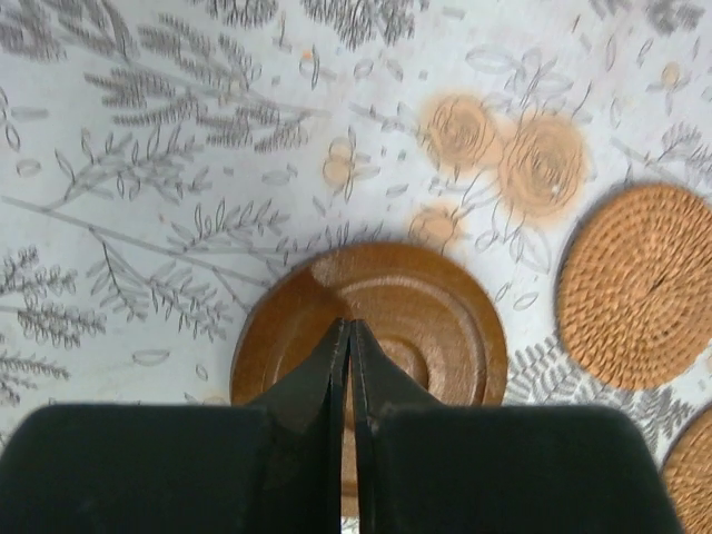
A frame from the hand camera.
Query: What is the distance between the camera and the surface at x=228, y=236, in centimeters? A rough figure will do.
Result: Approximately 15 cm.
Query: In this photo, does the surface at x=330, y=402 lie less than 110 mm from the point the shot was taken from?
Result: Yes
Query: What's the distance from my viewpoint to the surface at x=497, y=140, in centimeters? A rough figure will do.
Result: Roughly 17 cm.
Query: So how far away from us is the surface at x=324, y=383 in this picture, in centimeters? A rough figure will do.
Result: About 9 cm from the camera.
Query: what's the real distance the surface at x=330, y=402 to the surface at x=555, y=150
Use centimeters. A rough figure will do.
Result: That's roughly 15 cm.
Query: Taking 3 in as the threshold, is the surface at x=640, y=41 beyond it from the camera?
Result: Yes
